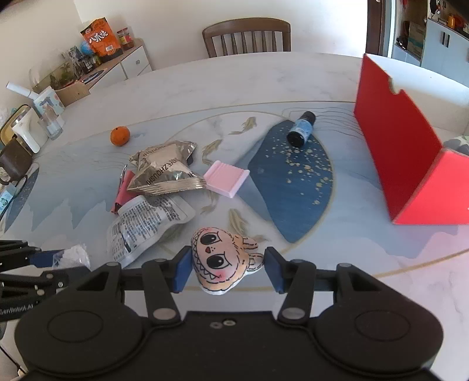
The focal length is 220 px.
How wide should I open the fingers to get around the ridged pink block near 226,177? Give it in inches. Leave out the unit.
1.8
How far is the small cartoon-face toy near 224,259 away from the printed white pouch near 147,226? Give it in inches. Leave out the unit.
4.7
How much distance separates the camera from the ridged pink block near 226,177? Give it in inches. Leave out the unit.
9.9
